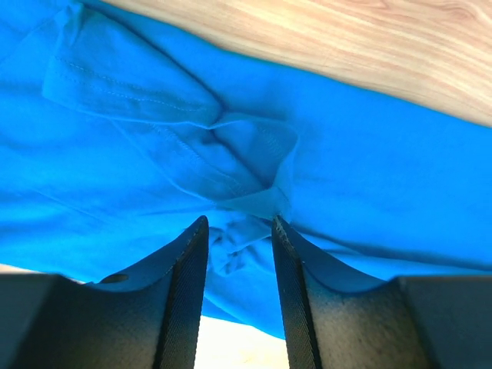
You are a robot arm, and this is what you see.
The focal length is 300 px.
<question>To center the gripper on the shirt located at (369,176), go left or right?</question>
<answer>right</answer>
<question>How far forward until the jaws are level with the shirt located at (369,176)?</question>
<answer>4.7 cm</answer>
